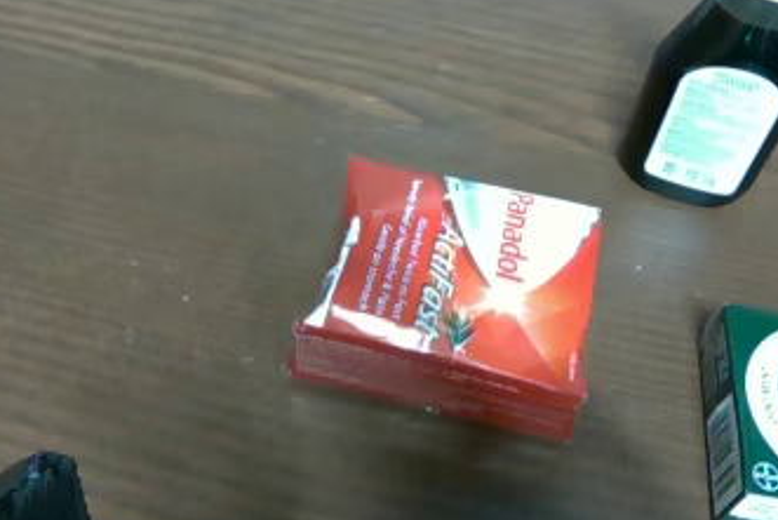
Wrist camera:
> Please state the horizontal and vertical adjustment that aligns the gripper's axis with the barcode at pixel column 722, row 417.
Right: 8.7 cm and down: 7.8 cm.
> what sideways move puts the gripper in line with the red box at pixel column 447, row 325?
Right: 0.6 cm.
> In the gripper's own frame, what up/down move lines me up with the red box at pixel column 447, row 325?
Down: 5.0 cm.
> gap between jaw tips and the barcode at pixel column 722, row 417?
15.7 cm.
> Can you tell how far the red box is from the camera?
21.6 cm.
